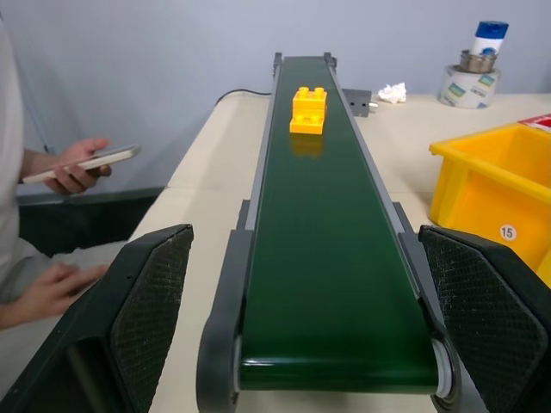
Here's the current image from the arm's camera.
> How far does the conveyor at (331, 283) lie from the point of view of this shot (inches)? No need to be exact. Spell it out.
six inches
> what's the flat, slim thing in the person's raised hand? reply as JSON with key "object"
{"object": "phone"}
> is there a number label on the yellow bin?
Yes, it reads 15.
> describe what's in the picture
A green conveyor belt on a pale table carries a yellow toy block, with a yellow bin on the right, a person holding a phone on the left, and dark gripper fingers in the foreground.
